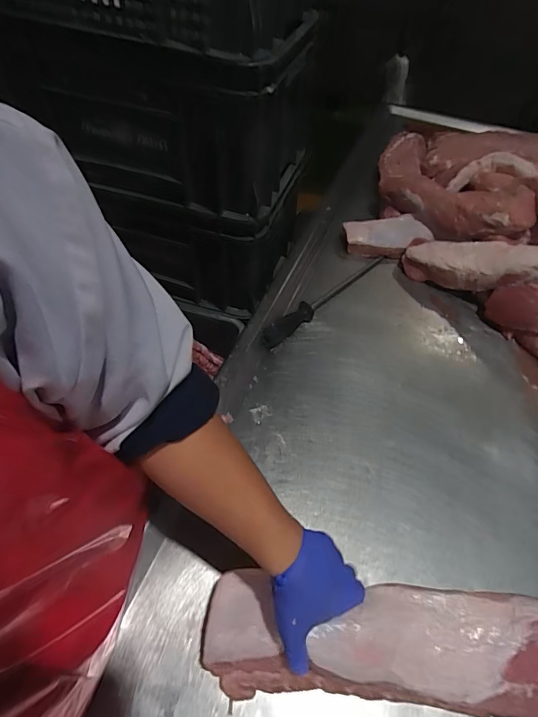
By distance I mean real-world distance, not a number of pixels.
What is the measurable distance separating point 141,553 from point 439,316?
0.698 metres

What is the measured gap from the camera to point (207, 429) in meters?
0.411

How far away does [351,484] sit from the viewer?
0.635 m

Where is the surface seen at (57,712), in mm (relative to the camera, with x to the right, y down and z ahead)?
(-161, 270, 344)

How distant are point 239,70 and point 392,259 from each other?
0.560 metres

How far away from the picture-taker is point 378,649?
46.1 cm

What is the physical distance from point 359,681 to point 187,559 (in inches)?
9.52

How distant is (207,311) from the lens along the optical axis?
0.926 meters

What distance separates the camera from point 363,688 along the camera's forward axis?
47.5cm

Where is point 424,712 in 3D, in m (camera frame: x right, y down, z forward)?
(0.173, 0.390, 0.474)

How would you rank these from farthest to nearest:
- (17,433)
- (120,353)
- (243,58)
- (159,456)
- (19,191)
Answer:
(243,58)
(159,456)
(120,353)
(17,433)
(19,191)

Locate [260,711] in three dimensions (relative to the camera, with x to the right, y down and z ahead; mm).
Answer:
(-8, 381, 474)

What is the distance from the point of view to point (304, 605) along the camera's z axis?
42.2 centimetres

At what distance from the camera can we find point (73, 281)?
0.257 metres

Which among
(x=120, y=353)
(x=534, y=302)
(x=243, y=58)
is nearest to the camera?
(x=120, y=353)

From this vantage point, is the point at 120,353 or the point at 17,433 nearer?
the point at 17,433

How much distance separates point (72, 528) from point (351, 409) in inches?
19.14

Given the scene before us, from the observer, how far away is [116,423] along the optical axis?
0.377 m

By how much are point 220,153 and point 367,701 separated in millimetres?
754

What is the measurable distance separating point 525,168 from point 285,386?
83.5 cm

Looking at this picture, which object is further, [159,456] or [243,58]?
[243,58]

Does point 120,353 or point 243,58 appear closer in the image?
point 120,353

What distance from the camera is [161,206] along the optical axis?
0.746 meters
